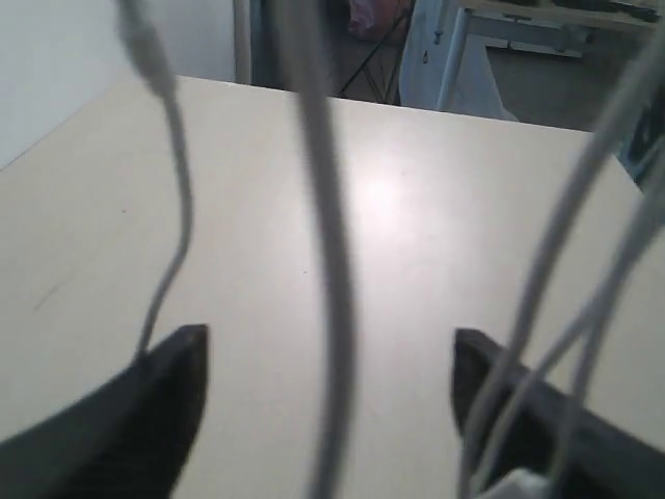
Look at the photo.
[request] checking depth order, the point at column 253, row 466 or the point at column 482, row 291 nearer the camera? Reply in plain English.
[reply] Pretty sure it's the point at column 253, row 466.
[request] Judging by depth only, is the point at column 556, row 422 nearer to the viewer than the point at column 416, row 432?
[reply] yes
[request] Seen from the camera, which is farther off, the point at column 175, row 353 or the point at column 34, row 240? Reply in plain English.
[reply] The point at column 34, row 240 is further.
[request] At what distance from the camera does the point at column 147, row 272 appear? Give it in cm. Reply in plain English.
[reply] It's roughly 42.9 cm from the lens.
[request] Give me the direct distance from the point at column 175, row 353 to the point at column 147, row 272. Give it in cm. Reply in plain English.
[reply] Roughly 35.4 cm.
